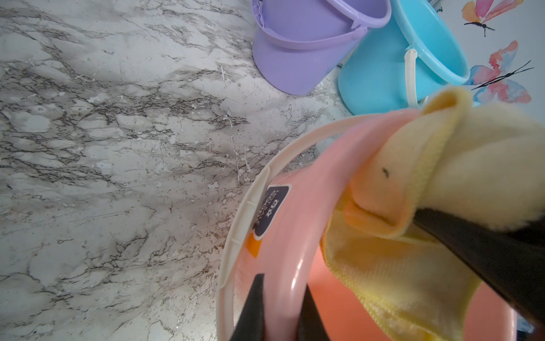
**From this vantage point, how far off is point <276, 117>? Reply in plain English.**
The estimated depth of point <276, 117> from the camera is 36.7 cm.

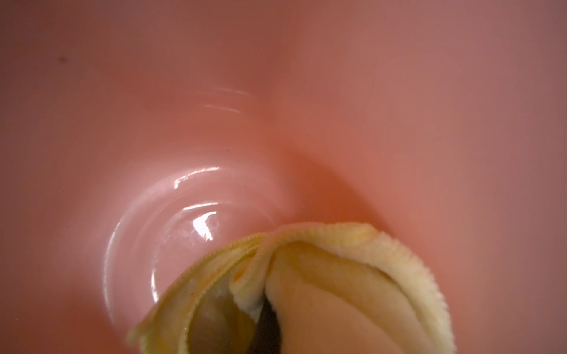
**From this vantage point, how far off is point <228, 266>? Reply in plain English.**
The estimated depth of point <228, 266> from the camera is 9.2 cm.

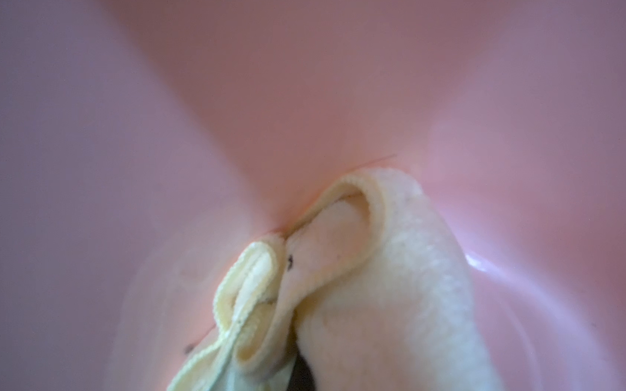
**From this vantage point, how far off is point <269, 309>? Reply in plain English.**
The estimated depth of point <269, 309> from the camera is 8.6 cm.

